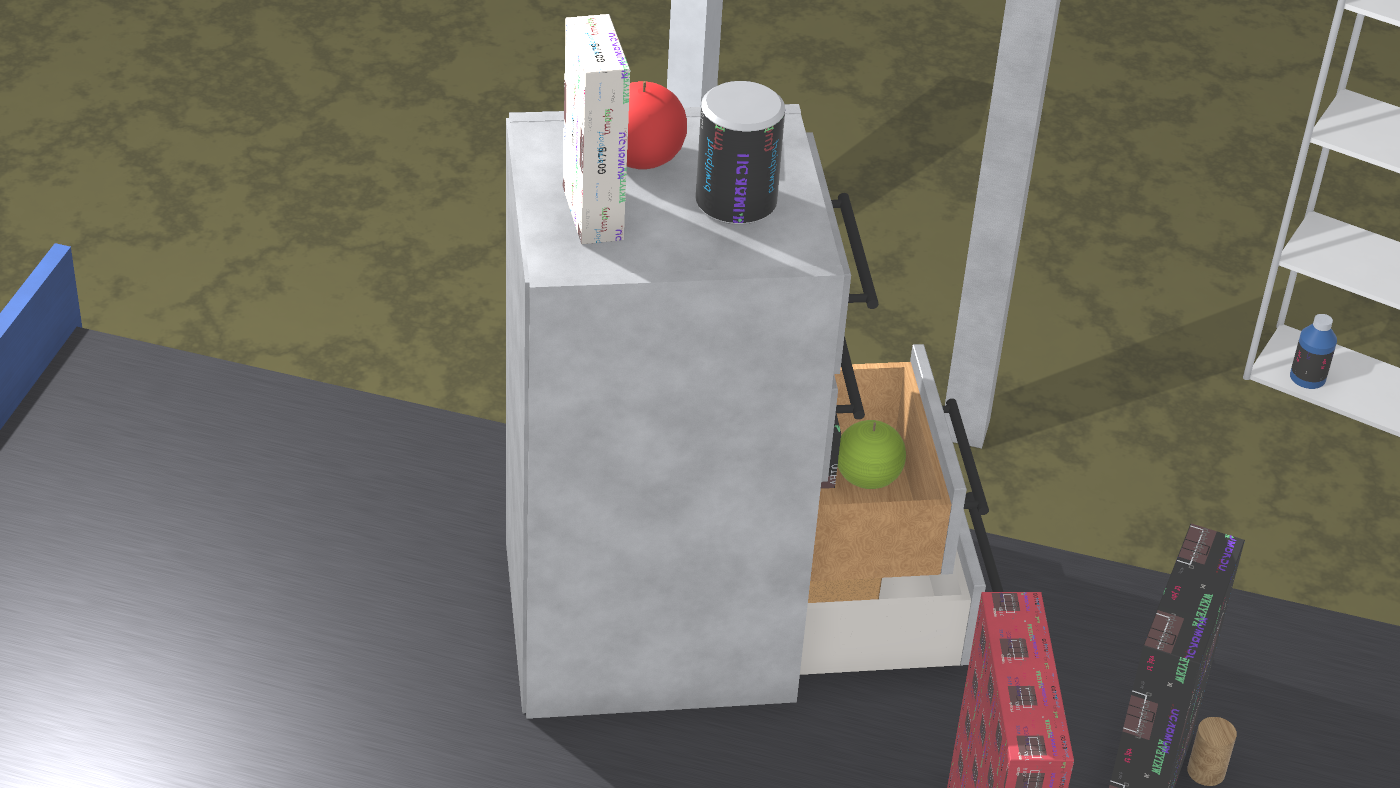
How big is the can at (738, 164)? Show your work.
True size ~ 12.7 cm
Edge pixels: (734, 224), (745, 81)
Apparent size = sqrt((745 - 734)**2 + (224 - 81)**2) = 143 px
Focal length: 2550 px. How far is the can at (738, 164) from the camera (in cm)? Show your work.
Distance from the camera = focal length * true size / apparent size = 2550 * 12.7 / 143 = 226.5 cm
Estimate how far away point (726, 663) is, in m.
2.550
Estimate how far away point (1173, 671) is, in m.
2.301
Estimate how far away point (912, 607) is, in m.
2.565
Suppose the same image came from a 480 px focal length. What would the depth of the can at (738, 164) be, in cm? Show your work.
Distance from the camera = focal length * true size / apparent size = 480 * 12.7 / 143 = 42.6 cm
